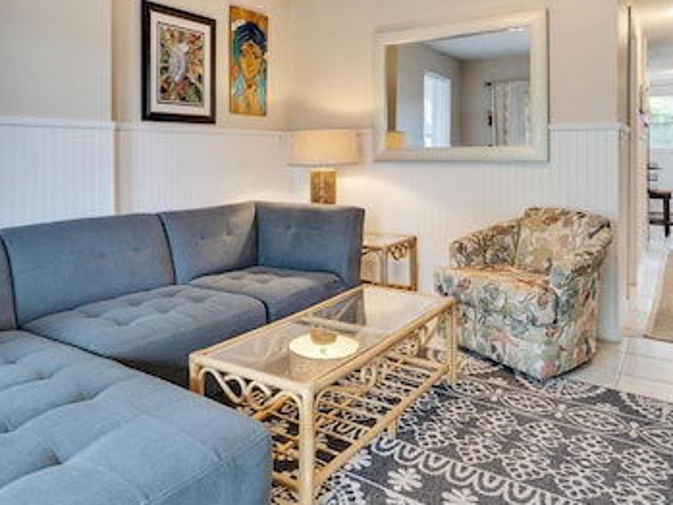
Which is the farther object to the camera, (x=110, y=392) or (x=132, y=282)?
(x=132, y=282)

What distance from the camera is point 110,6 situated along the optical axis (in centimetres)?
295

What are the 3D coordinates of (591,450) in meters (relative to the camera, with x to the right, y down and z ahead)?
(0.91, 0.70, 2.15)

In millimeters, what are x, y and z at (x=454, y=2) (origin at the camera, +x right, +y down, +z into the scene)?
(762, -1638, 3653)

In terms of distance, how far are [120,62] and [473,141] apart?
7.29 ft

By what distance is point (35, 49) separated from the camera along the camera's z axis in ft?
8.53

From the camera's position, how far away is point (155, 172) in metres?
3.35

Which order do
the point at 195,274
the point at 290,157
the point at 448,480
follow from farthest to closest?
1. the point at 290,157
2. the point at 195,274
3. the point at 448,480

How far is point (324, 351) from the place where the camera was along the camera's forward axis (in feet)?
6.63

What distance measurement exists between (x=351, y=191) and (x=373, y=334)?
7.17 ft

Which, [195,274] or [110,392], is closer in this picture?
[110,392]

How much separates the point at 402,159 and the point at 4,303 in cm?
265

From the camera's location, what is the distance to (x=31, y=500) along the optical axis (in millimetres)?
1066

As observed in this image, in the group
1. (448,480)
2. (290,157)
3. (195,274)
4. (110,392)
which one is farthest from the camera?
(290,157)

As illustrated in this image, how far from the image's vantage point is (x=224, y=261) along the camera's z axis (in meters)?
3.21

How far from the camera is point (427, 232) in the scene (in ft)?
13.1

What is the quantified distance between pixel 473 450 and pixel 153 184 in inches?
90.3

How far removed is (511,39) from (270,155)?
6.08 ft

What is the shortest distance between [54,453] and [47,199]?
1.79m

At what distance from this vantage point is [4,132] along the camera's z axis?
2509 millimetres

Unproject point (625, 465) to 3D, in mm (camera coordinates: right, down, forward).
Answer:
(984, 721, 2049)

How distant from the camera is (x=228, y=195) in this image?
389 centimetres
